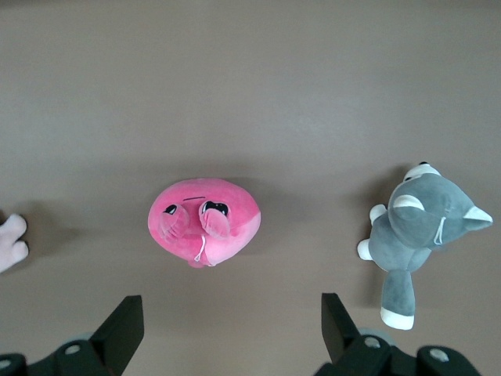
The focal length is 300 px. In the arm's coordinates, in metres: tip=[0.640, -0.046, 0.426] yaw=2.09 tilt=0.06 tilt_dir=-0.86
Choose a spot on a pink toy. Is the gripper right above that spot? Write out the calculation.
Pink toy: at (206, 220)
Going straight down, the gripper lands at: (257, 191)
Offset right in the picture ≈ -0.064 m
Offset up in the picture ≈ -0.013 m
Picture right, in the arm's axes = (cos(yaw), sin(yaw)) = (cos(2.09), sin(2.09)) = (-0.496, 0.868)
Picture up, in the arm's axes = (-sin(yaw), cos(yaw)) = (-0.868, -0.496)
Move = offset right × picture right + offset up × picture up = -0.064 × (-0.496, 0.868) + (-0.013) × (-0.868, -0.496) = (0.043, -0.049) m
Target = tip + move = (0.640, -0.046) + (0.043, -0.049) = (0.683, -0.095) m
Length of the move = √(0.043² + (-0.049)²) = 0.065 m
Lined up (within 0.02 m)? 0.065 ≥ 0.02, so no
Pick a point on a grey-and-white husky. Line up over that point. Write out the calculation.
Grey-and-white husky: at (416, 227)
Going straight down, the gripper lands at: (257, 191)
Offset right in the picture ≈ 0.237 m
Offset up in the picture ≈ -0.035 m
Picture right, in the arm's axes = (cos(yaw), sin(yaw)) = (cos(2.09), sin(2.09)) = (-0.496, 0.868)
Picture up, in the arm's axes = (-sin(yaw), cos(yaw)) = (-0.868, -0.496)
Move = offset right × picture right + offset up × picture up = 0.237 × (-0.496, 0.868) + (-0.035) × (-0.868, -0.496) = (-0.087, 0.223) m
Target = tip + move = (0.640, -0.046) + (-0.087, 0.223) = (0.553, 0.177) m
Length of the move = √((-0.087)² + 0.223²) = 0.239 m
Lined up already (within 0.02 m)? 0.239 ≥ 0.02, so no
